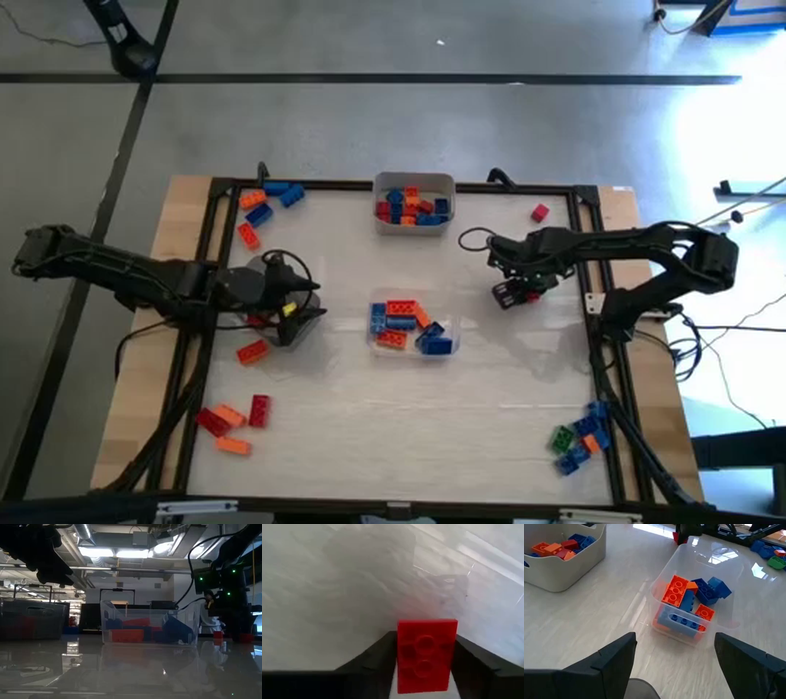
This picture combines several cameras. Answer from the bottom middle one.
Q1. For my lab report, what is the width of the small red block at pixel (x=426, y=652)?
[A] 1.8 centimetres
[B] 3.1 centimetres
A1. B

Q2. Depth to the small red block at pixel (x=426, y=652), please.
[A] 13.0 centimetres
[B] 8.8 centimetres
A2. B

